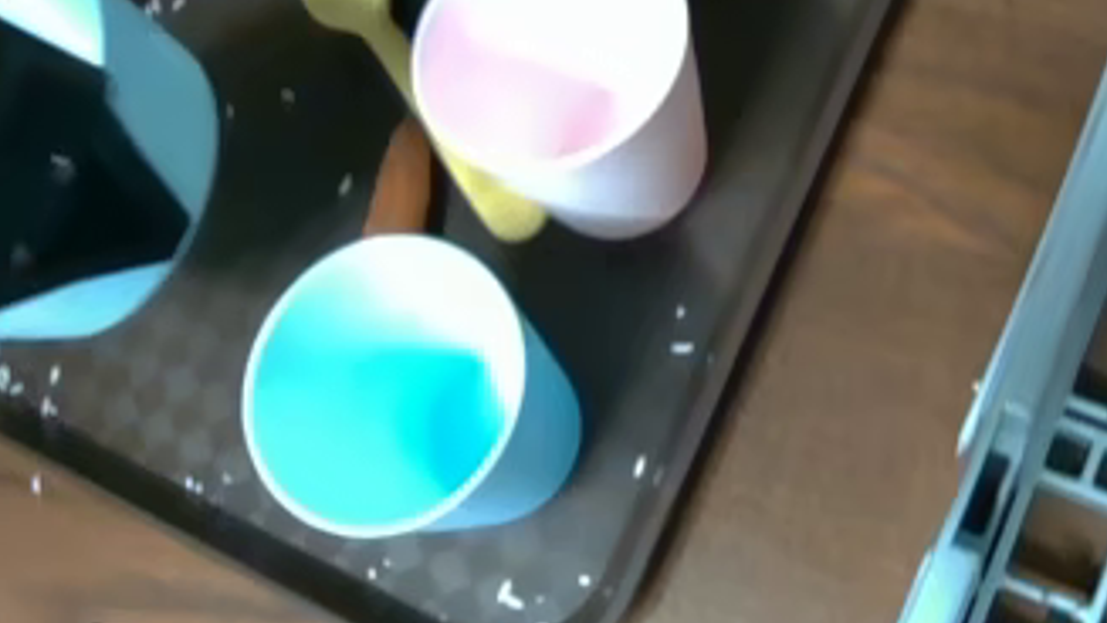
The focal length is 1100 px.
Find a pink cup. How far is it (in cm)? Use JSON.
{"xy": [570, 66], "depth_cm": 34.1}
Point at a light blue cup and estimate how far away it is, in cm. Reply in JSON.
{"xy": [391, 394], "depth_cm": 32.8}
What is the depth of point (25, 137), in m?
0.22
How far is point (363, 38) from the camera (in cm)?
40.8
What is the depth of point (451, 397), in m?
0.35
